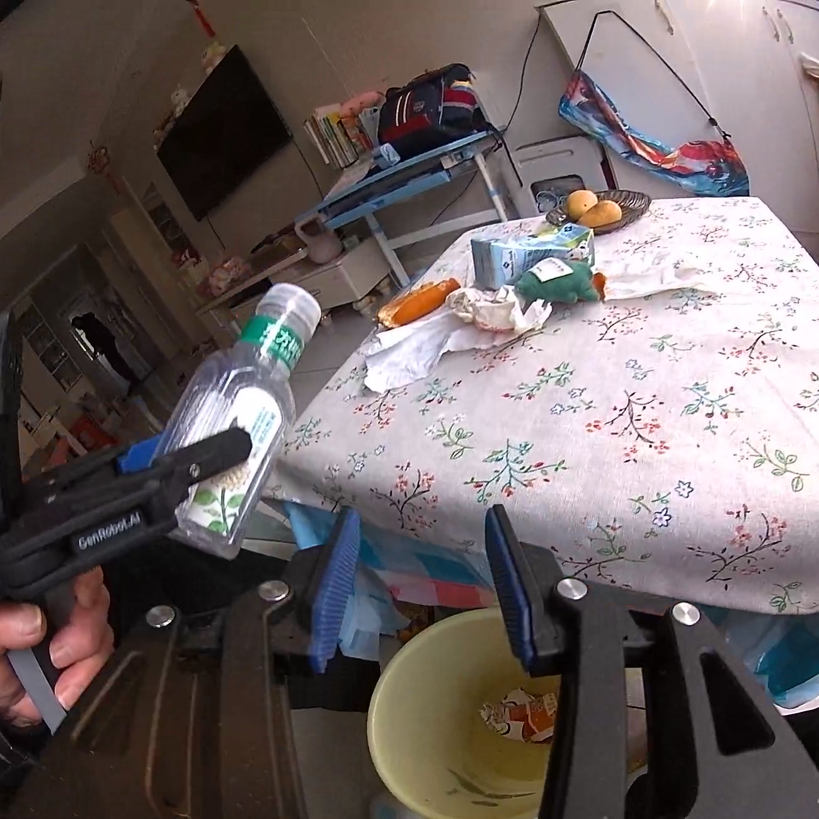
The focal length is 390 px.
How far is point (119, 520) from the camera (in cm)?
9.9
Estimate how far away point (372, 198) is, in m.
1.19
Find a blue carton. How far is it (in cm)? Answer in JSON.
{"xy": [523, 251], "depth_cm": 30.5}
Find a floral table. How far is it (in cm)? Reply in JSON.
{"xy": [642, 410], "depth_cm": 19.8}
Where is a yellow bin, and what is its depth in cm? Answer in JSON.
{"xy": [423, 712], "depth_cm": 34.0}
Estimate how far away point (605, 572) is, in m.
0.18
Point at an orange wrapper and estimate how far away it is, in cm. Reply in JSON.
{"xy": [416, 302], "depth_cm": 41.2}
